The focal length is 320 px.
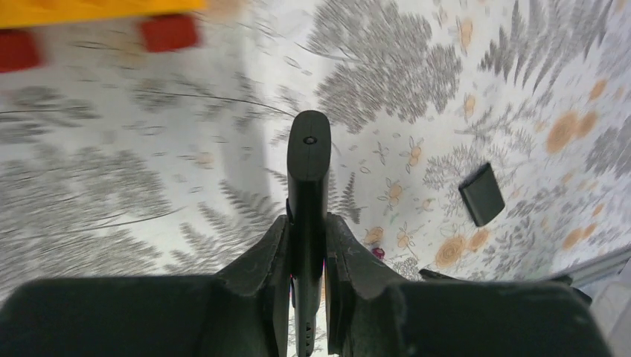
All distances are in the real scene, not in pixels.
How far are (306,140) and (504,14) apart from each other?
0.730 feet

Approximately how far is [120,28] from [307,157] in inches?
4.67

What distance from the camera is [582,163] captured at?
383 mm

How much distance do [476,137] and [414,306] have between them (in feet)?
0.945

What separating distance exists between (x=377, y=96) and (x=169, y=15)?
0.137 meters

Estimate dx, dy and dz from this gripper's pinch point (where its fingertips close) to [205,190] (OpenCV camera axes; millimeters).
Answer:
(-67, -13, 50)

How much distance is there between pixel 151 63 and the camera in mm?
159

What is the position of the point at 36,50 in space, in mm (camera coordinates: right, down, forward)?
(-112, -53, 127)

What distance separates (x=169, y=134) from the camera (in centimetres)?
17.7

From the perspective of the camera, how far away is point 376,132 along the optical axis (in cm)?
23.5

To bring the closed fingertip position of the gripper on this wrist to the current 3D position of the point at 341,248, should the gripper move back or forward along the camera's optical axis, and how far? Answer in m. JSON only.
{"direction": "back", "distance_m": 0.052}

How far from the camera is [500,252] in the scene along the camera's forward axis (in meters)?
0.391

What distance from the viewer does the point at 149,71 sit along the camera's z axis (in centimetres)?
16.0

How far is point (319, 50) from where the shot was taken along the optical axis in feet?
0.628

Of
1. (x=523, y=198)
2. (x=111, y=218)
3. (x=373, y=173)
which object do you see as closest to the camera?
(x=111, y=218)

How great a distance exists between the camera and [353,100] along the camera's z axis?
21.5cm

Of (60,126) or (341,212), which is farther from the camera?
(341,212)

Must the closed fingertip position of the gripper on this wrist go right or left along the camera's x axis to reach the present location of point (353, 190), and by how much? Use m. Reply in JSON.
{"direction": "right", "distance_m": 0.031}

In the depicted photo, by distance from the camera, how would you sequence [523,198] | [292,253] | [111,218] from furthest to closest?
[523,198]
[111,218]
[292,253]

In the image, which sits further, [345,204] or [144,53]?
[345,204]

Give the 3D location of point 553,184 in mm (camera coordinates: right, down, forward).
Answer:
(280, 3, 374)

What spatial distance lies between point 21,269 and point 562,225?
0.560 m

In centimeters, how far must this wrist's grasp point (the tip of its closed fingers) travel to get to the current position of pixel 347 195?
10.3

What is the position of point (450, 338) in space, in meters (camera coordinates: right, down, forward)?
(0.013, 0.015, 0.030)

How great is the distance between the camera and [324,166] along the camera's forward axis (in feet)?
0.326

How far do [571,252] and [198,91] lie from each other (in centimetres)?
57.5

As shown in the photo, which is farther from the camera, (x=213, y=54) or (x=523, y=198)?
(x=523, y=198)
